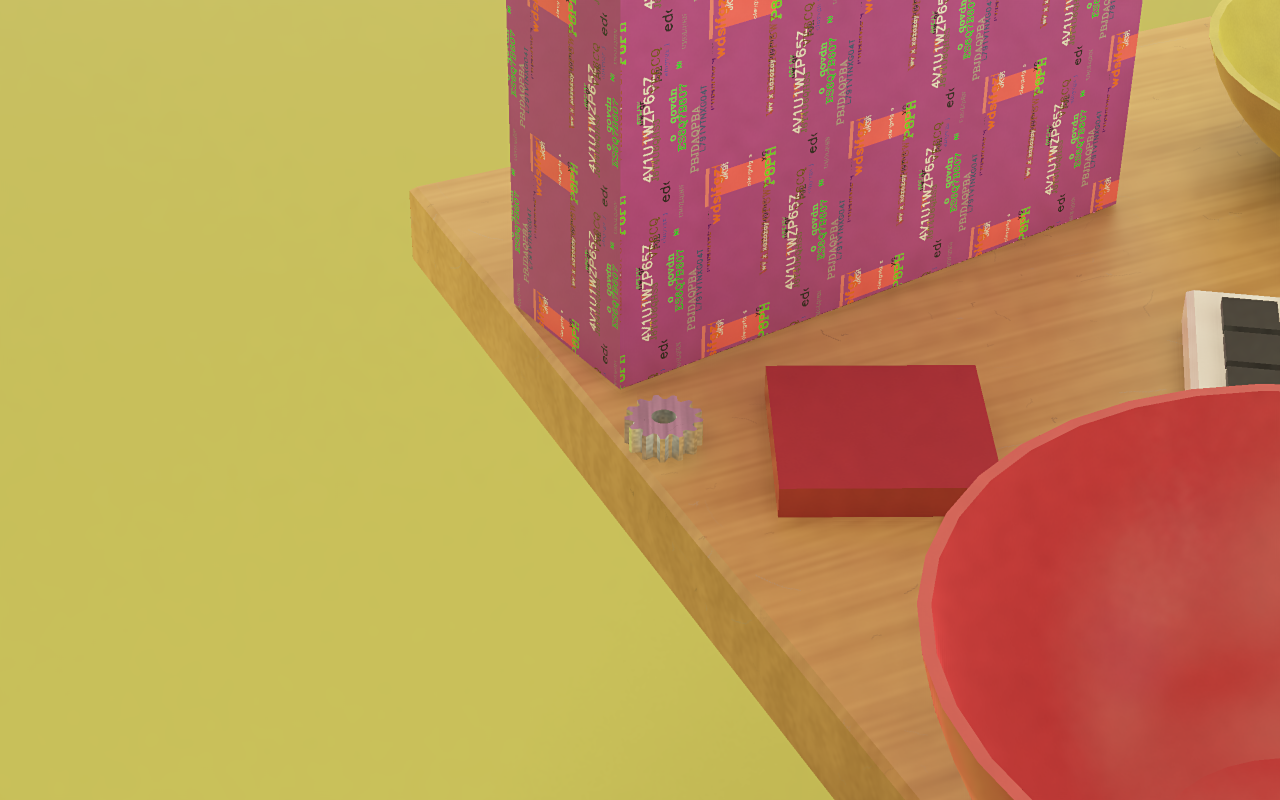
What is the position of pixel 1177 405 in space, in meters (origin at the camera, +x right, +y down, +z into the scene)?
(0.126, 0.001, 0.572)

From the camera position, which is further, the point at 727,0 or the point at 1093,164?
the point at 1093,164

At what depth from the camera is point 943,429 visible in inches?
26.40

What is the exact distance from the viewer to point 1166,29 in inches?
35.77

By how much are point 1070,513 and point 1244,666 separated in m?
0.059

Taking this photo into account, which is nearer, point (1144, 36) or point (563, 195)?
point (563, 195)

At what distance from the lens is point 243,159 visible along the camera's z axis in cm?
234.8

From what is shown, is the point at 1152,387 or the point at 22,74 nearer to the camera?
the point at 1152,387

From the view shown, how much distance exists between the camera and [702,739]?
1.658 m

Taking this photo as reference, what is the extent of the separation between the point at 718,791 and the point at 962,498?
3.620 ft

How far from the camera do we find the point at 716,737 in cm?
166.0

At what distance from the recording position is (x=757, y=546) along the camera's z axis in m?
0.642

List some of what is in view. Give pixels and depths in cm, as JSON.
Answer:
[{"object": "tile", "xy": [875, 438], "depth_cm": 66.7}]

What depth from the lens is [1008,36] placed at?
72.8 cm

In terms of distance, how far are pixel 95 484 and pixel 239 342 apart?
224 millimetres

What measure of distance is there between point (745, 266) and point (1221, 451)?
176mm

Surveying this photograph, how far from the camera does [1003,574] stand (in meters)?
0.551

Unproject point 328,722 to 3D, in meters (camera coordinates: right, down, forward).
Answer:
(-0.213, 0.221, 1.670)
